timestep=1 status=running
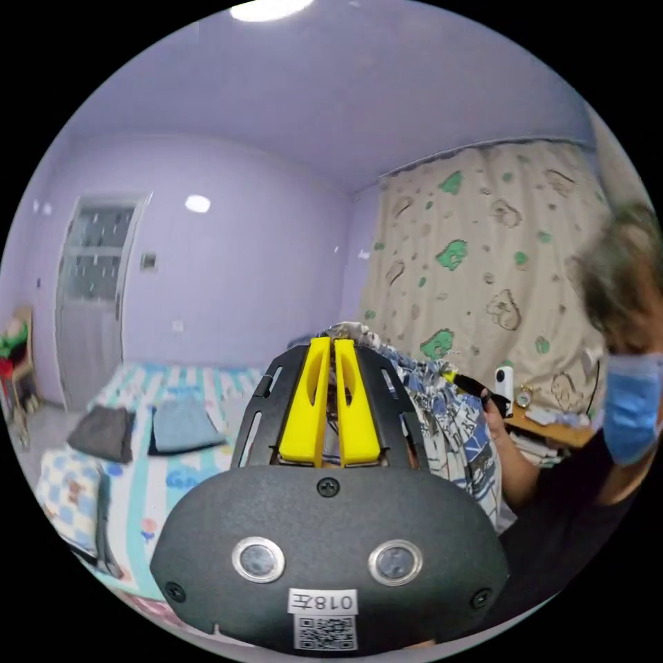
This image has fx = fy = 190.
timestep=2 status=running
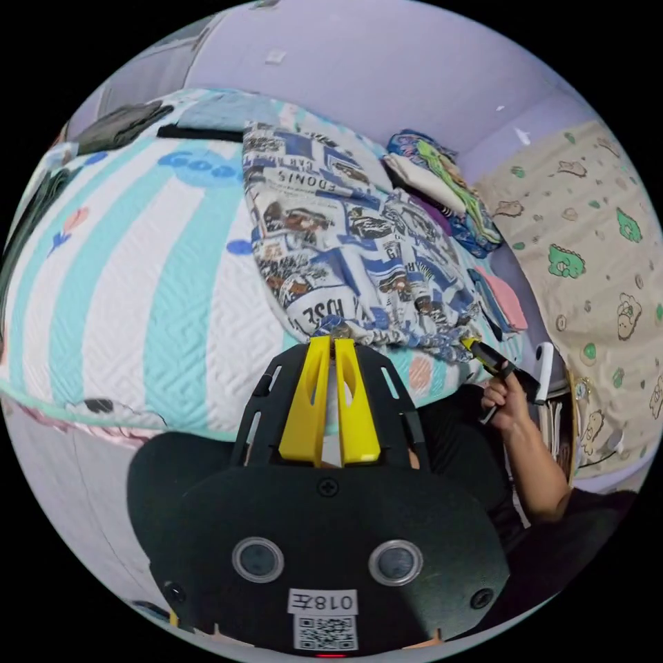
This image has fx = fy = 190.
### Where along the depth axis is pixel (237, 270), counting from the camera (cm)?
About 22 centimeters.

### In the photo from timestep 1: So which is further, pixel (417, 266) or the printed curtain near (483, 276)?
The more distant is pixel (417, 266).

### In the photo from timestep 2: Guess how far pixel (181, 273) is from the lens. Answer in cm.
Its depth is about 18 centimeters.

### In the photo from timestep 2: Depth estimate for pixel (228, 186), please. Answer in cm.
That's 27 centimeters.

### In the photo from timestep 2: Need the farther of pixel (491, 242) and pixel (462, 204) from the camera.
Pixel (491, 242) sits farther back.

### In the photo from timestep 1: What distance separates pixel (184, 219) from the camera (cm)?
Close to 131 centimeters.

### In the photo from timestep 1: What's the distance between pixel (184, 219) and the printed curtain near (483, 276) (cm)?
About 259 centimeters.

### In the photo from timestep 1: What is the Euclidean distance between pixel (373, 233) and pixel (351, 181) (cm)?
Somewhere around 96 centimeters.

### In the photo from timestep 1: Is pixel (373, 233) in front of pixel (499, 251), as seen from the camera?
No.

